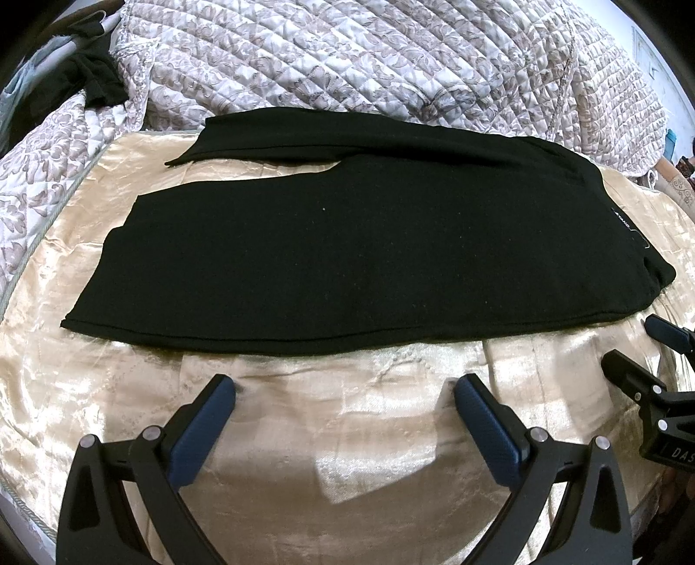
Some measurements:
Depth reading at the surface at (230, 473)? 8.1 cm.
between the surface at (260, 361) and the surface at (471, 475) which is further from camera The surface at (260, 361).
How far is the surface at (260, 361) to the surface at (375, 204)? 12.7 cm.
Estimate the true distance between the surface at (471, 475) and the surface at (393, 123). 34.7 cm.
